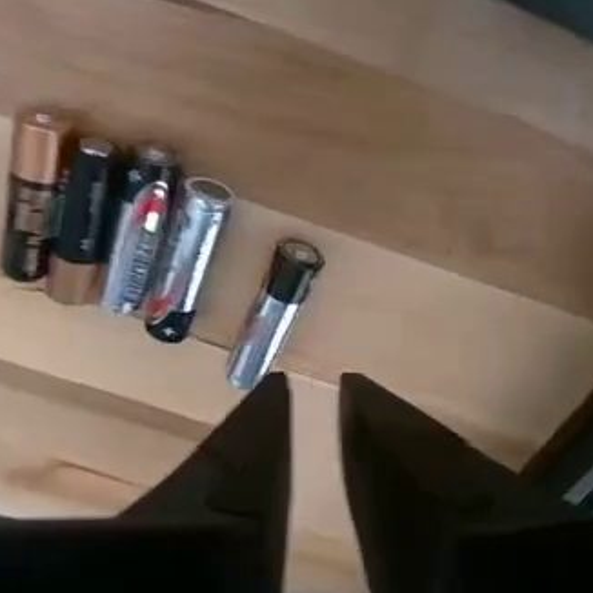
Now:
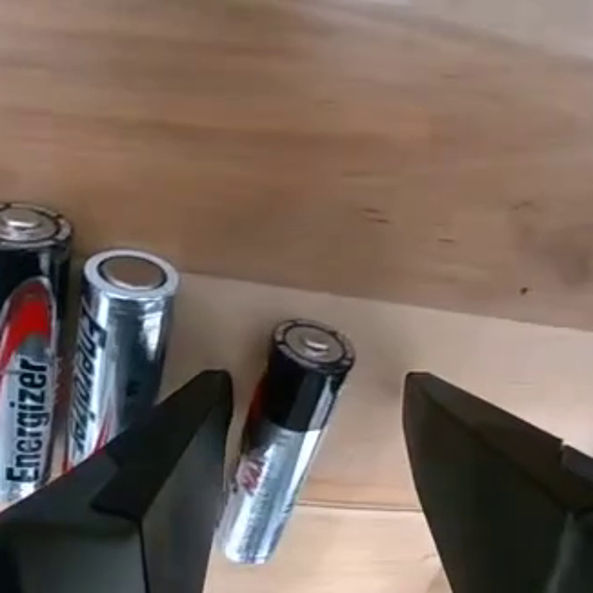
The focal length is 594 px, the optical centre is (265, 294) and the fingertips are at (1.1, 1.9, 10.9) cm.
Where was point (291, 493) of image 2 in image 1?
[276, 348]
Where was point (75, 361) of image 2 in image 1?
[170, 233]
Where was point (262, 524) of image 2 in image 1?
[256, 366]
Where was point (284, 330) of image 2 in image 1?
[284, 242]
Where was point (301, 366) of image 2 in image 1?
[291, 262]
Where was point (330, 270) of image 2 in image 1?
[319, 209]
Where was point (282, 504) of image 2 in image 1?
[269, 354]
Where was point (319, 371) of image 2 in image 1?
[301, 267]
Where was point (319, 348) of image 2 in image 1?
[303, 254]
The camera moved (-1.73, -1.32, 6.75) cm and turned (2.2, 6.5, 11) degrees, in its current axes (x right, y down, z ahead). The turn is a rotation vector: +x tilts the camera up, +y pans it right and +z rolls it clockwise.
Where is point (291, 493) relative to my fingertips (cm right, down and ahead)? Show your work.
Same point in image 1: (276, 348)
Lens distortion: small
With the camera's turn undone = (276, 348) rotated by (-2.2, -6.5, -11) degrees = (221, 375)
Parallax in y = 375 - 493 = -118 px
Pixels from centre = 375 - 294 = 81 px
Depth = (focal length · move down - pixels from centre · move ahead) / parallax = (594 · (-1.32) - 81 · 6.75) / (-118) = (-784.08 - 546.75) / (-118) = -1330.83 / (-118) = 11.3 cm
Right of the camera = (x - centre x) · depth / focal length = (291 - 265) · 11.3 / 594 = 0.5 cm
Down from the camera = (y - centre y) · depth / focal length = (493 - 294) · 11.3 / 594 = 3.8 cm
From the fingertips = (right, down, depth) - fingertips = (0.5, 3.8, 11.3) - (1.1, 1.9, 10.9) = (-0.6, 1.9, 0.4) cm
Would closing now pinch that exact spot? no
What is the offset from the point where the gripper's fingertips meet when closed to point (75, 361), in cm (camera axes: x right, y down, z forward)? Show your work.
Same point in image 1: (170, 233)
Lens distortion: small
With the camera's turn undone = (170, 233) rotated by (-2.2, -6.5, -11) degrees = (92, 281)
Parallax in y = 281 - 361 = -80 px
Pixels from centre = 281 - 294 = -13 px
Depth = (focal length · move down - pixels from centre · move ahead) / parallax = (594 · (-1.32) - (-13) · 6.75) / (-80) = (-784.08 - (-87.75)) / (-80) = -696.33 / (-80) = 8.7 cm
Right of the camera = (x - centre x) · depth / focal length = (75 - 265) · 8.7 / 594 = -2.8 cm
Down from the camera = (y - centre y) · depth / focal length = (361 - 294) · 8.7 / 594 = 1.0 cm
From the fingertips = (right, down, depth) - fingertips = (-2.8, 1.0, 8.7) - (1.1, 1.9, 10.9) = (-3.9, -0.9, -2.2) cm
Would closing now pinch that exact spot? maybe
